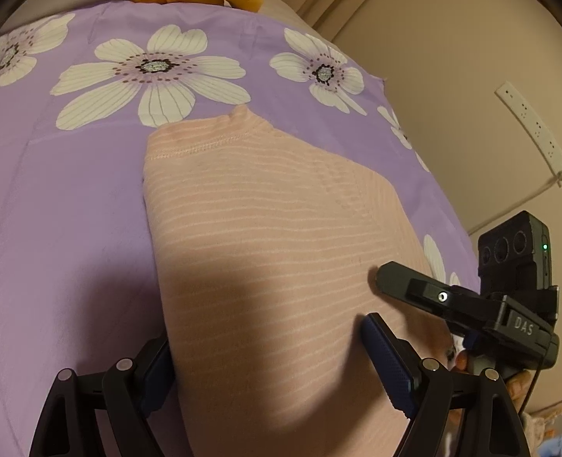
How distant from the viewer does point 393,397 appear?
0.218 feet

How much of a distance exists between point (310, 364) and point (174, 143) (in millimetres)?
133

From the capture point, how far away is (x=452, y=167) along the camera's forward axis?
0.721 m

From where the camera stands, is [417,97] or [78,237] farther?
[417,97]

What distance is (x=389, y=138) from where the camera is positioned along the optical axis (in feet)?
1.413

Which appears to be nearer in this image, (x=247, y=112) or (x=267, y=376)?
(x=267, y=376)

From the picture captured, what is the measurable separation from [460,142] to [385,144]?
0.594 metres

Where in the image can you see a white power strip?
(533, 137)

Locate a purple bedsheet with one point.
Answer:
(68, 217)

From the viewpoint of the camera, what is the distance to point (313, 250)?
4.56 inches

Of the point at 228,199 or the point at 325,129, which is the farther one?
the point at 325,129

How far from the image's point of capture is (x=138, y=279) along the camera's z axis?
3.89 inches

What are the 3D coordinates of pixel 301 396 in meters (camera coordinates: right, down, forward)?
(0.008, 0.065, 0.076)

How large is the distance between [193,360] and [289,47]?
0.468 meters

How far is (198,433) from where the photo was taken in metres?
0.061

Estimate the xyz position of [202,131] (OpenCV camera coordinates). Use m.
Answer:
(-0.046, -0.058, 0.128)

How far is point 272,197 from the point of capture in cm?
12.2

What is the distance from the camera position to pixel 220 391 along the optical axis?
69mm

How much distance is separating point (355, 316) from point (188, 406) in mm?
88
